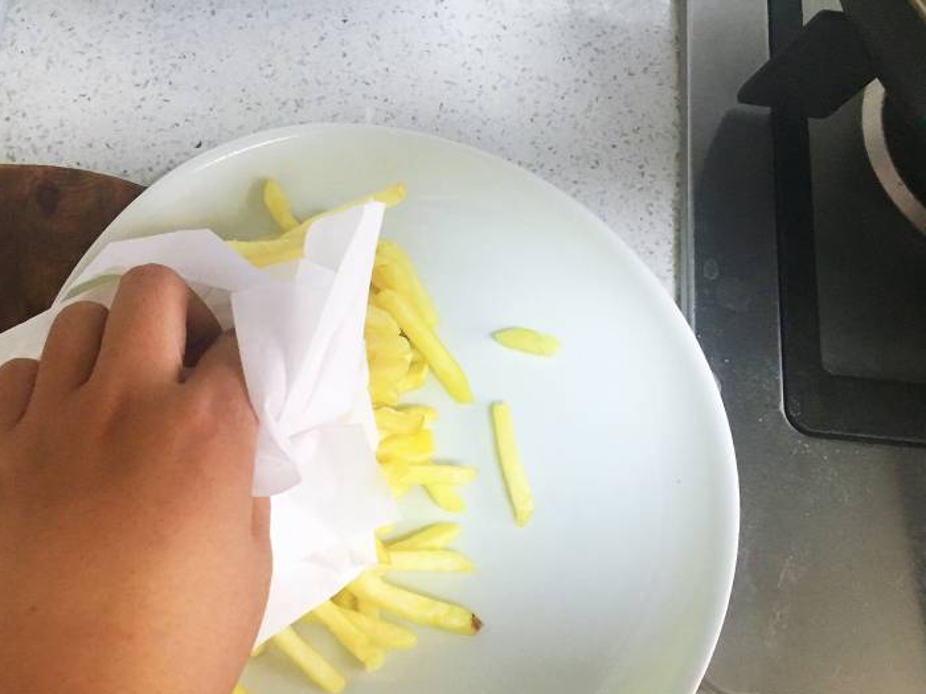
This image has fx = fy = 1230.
The french fry at [299, 231] is how far from the crumpled paper towel at [281, 389]?
(A) 21 millimeters
(B) 80 millimeters
(C) 41 millimeters
(D) 156 millimeters
-> (B) 80 millimeters
how big is the french fry at [299, 231] lengthwise
(A) 29 millimeters
(B) 61 millimeters
-> (B) 61 millimeters
How far is the pile of french fries from where the picture was taken?
(A) 432 millimeters
(B) 746 millimeters
(C) 1286 millimeters
-> (A) 432 millimeters
Quick one: depth of the french fry at [299, 231]?
(A) 969 millimeters
(B) 441 millimeters
-> (B) 441 millimeters
Looking at this photo, what's the depth of the crumpled paper towel at [281, 389]?
(A) 384 millimeters
(B) 715 millimeters
-> (A) 384 millimeters
